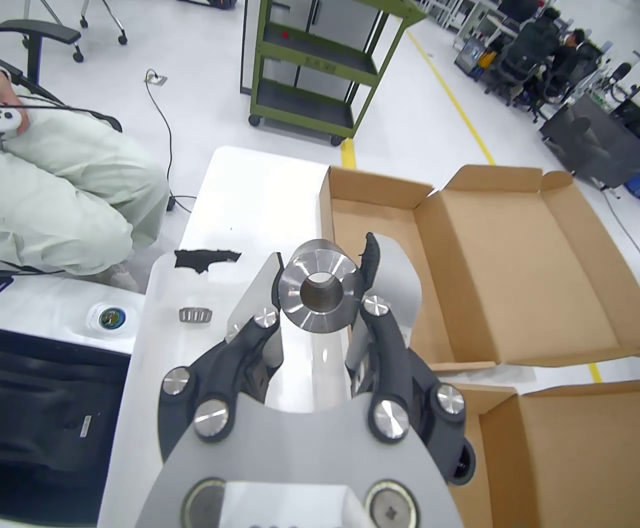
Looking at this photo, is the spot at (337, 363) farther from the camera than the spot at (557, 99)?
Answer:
no
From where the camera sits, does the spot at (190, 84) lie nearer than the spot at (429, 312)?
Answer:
no
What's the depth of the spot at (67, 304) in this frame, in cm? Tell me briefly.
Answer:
Around 47.3 centimetres.
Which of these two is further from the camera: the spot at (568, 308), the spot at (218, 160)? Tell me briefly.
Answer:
The spot at (218, 160) is deeper.
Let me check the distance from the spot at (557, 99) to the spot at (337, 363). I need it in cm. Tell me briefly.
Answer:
432.5 centimetres
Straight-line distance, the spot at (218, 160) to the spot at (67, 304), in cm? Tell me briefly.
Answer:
The distance is about 43.9 centimetres.
